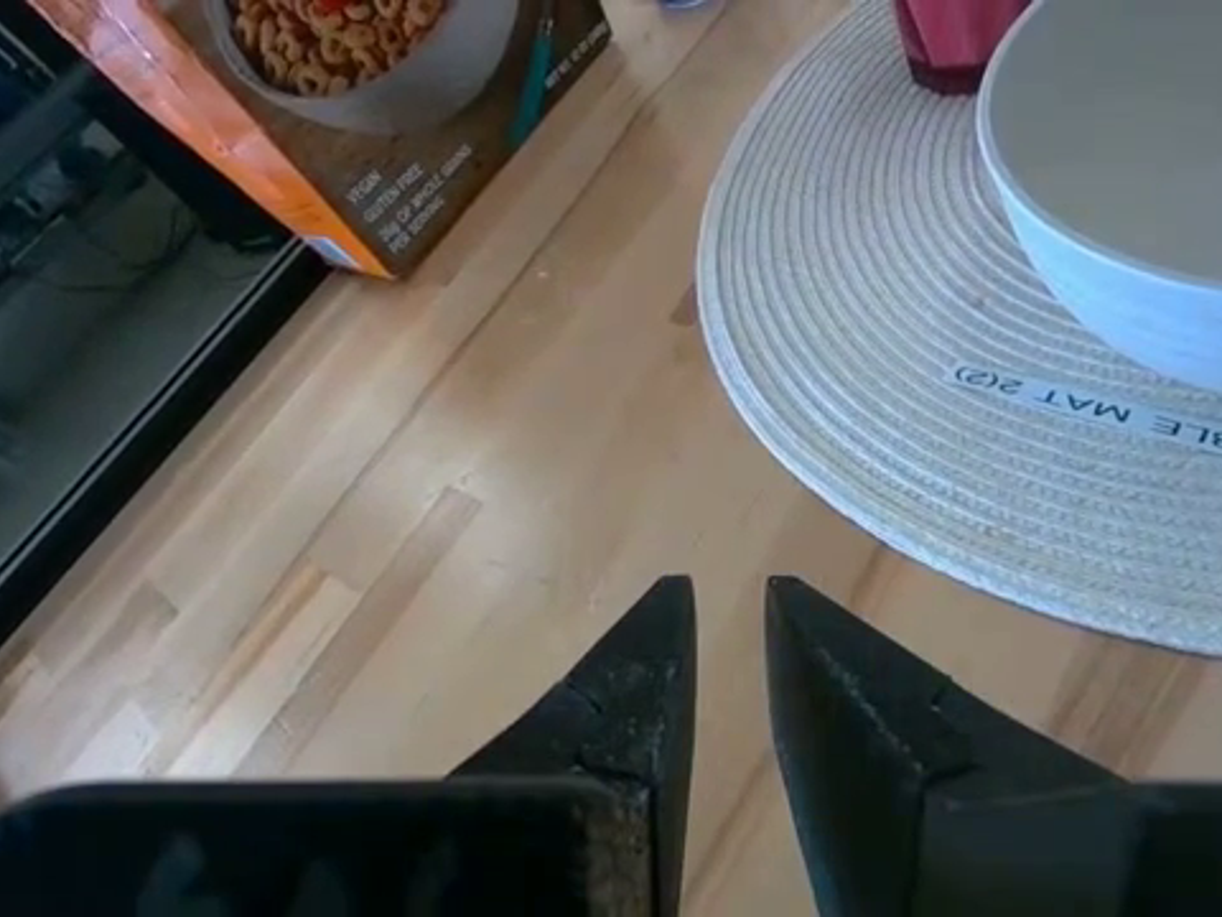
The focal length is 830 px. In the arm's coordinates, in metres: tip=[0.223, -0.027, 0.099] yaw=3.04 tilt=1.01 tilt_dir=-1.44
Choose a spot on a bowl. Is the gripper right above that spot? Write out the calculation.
Bowl: pixel (1220, 136)
Going straight down, the gripper lands at: (865, 811)
Error right in the picture: about 0.132 m
Error up in the picture: about 0.167 m
Picture right, in the arm's axes = (cos(yaw), sin(yaw)) = (cos(3.04), sin(3.04)) = (-0.995, 0.101)
Picture up, in the arm's axes = (-sin(yaw), cos(yaw)) = (-0.101, -0.995)
Move = error right * picture right + error up * picture up = 0.132 * (-0.995, 0.101) + 0.167 * (-0.101, -0.995) = (-0.148, -0.153) m
Target = tip + move = (0.223, -0.027) + (-0.148, -0.153) = (0.075, -0.180) m
Distance to move = sqrt((-0.148)^2 + (-0.153)^2) = 0.213 m
Lined up (within 0.02 m)? 0.213 >= 0.02, so no
